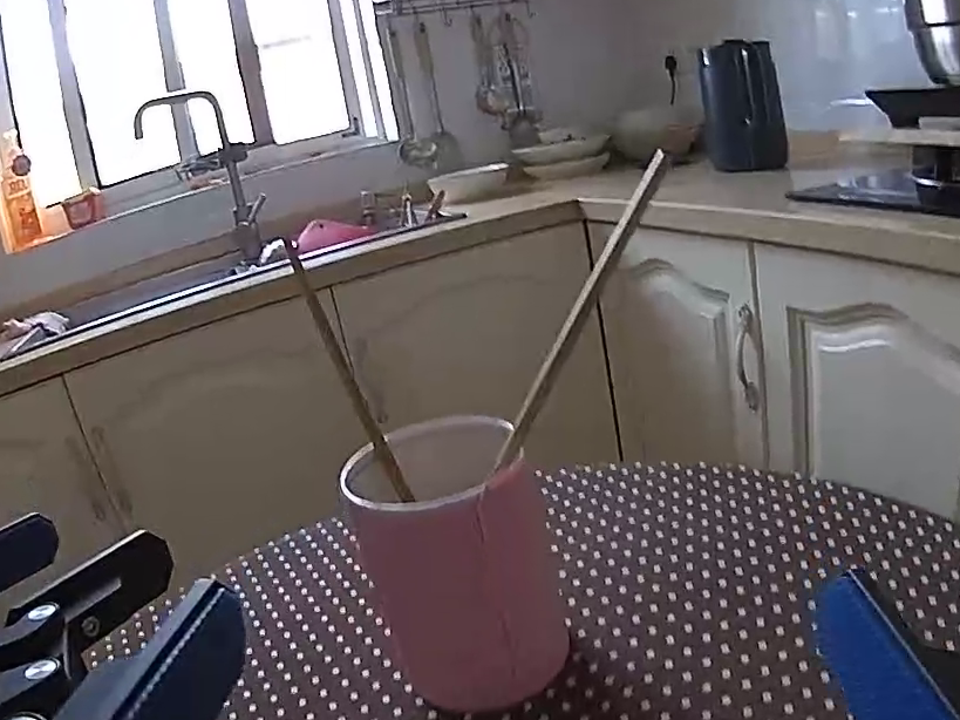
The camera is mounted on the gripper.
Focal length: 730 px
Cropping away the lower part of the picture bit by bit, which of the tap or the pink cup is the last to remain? the tap
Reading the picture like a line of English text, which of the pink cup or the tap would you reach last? the pink cup
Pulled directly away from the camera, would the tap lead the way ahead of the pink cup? yes
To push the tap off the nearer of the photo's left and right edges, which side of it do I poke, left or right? right
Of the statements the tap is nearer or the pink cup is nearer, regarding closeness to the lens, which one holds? the pink cup is nearer
